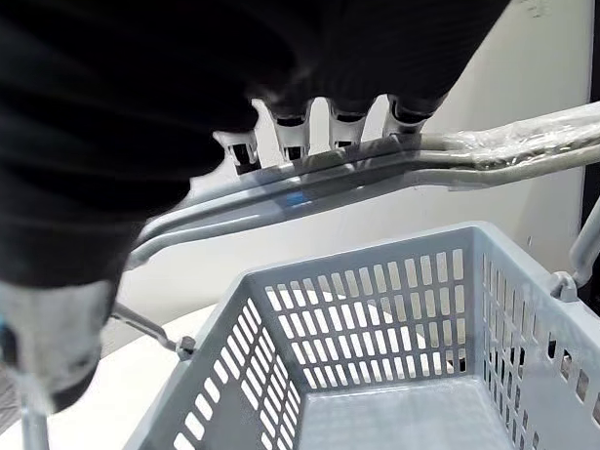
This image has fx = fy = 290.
Question: the depth at the pale wall at x=533, y=75 (centimetres)?
Answer: 47.9 cm

Question: What's the distance to pixel x=159, y=180 from the camera position (centimetres)?
Answer: 6.5 cm

Question: Pixel x=120, y=235 — depth (centimetres)?
Answer: 7.1 cm

Question: How far is the pale wall at x=533, y=75 from pixel x=473, y=434 (centimetres)?
Answer: 52.5 cm

Question: Which is closer to where the photo was taken from, pixel x=491, y=334 or pixel x=380, y=64?
Answer: Pixel x=380, y=64

Question: Is pixel x=105, y=168 further away from the camera than pixel x=473, y=434? Return a boolean.
Answer: False

